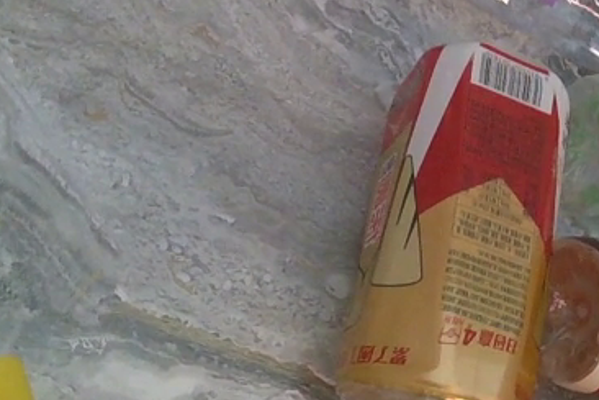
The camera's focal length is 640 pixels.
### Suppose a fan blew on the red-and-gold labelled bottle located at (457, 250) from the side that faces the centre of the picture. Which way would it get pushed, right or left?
right

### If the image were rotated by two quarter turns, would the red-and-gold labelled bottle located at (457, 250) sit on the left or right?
left

